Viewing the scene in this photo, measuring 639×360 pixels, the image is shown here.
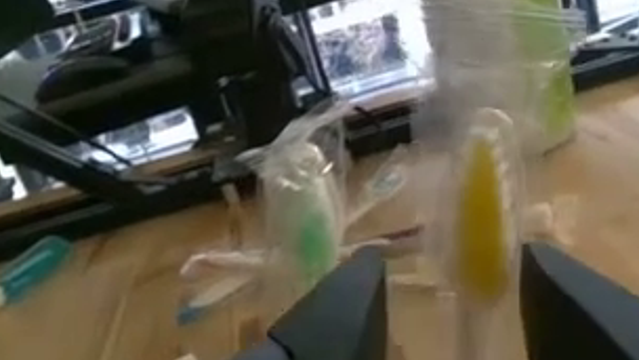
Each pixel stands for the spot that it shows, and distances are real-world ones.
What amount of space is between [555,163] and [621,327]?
1.501 ft

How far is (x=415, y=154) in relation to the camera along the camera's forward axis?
1.958ft

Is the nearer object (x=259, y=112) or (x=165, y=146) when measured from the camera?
(x=259, y=112)

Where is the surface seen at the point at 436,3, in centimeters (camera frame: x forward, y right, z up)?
(49.6, 8.8, 13.2)

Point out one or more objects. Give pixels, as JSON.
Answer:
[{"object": "wrapped yellow-handled toothbrush", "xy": [480, 224]}]

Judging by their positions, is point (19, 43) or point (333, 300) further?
point (19, 43)

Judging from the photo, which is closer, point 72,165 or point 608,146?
point 608,146

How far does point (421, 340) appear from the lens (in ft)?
1.172

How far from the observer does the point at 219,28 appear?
1.903 ft

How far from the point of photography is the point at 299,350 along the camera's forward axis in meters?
0.071

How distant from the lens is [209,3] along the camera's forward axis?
58.0cm

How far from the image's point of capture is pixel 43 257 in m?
0.584

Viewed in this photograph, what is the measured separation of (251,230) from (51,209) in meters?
0.235

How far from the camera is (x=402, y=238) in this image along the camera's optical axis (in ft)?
1.484

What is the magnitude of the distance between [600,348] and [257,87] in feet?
1.820

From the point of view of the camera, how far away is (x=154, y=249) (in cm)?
57.2

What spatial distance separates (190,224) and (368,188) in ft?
0.518

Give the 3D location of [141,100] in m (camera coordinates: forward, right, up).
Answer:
(0.949, -0.236, 0.109)
